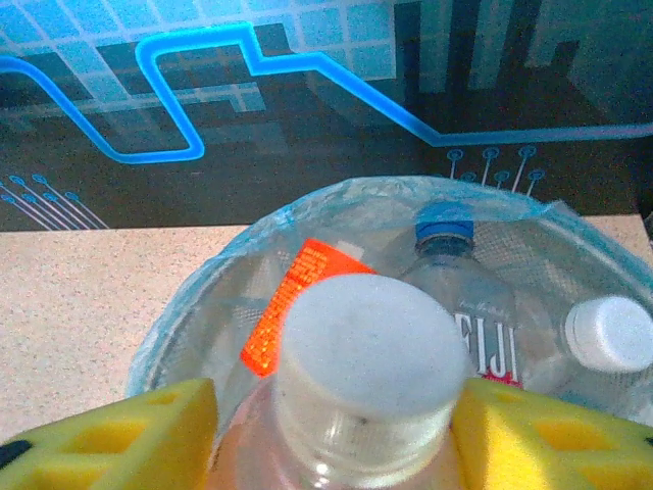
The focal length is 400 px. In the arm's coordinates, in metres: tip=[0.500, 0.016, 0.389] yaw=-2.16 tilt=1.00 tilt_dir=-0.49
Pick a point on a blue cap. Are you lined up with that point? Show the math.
Blue cap: at (444, 223)
Spot straight below the gripper: (333, 397)
Gap right in the image: about 0.051 m
Gap up in the image: about 0.115 m
Image right, in the arm's axes = (cos(yaw), sin(yaw)) = (cos(-2.16), sin(-2.16)) = (-0.556, -0.831)
Image up, in the arm's axes = (-sin(yaw), cos(yaw)) = (0.831, -0.556)
Move = gap right * image right + gap up * image up = 0.051 * (-0.556, -0.831) + 0.115 * (0.831, -0.556) = (0.067, -0.106) m
Target = tip + move = (0.500, 0.016) + (0.067, -0.106) = (0.567, -0.090) m
Distance to move = sqrt(0.067^2 + (-0.106)^2) = 0.125 m
Lined up (within 0.02 m)? 0.125 >= 0.02, so no
